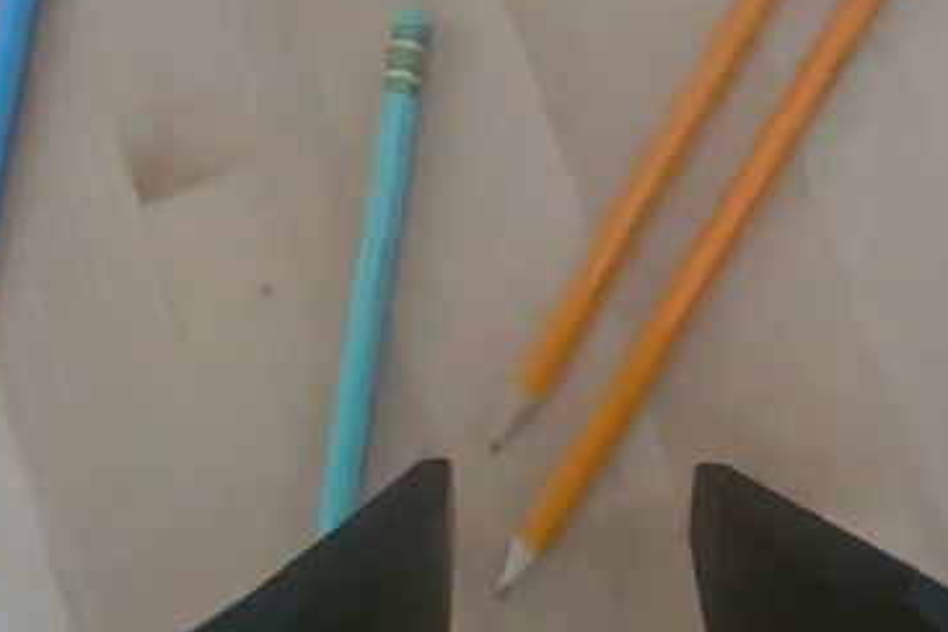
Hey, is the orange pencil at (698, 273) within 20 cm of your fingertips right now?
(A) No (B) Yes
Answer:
(B) Yes
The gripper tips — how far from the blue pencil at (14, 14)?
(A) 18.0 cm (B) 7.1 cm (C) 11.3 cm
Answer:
(A) 18.0 cm
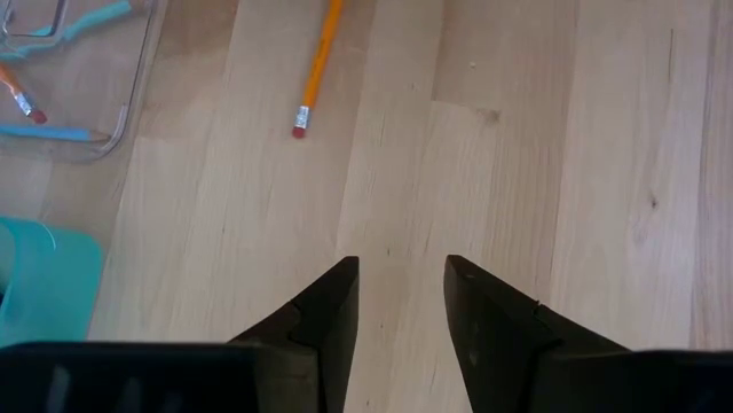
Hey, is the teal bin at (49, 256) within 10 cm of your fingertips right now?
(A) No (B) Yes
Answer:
(A) No
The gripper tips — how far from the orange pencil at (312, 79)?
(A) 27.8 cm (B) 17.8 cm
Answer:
(B) 17.8 cm
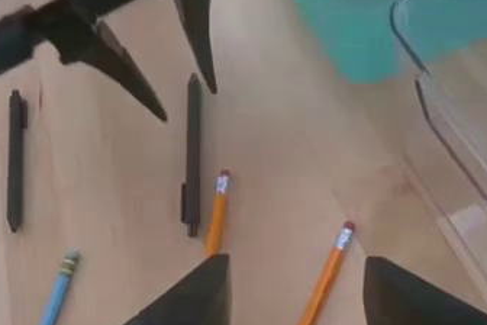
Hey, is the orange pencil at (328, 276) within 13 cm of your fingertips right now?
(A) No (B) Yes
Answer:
(A) No
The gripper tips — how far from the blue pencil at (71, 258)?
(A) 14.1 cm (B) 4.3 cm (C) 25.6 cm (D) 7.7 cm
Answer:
(C) 25.6 cm
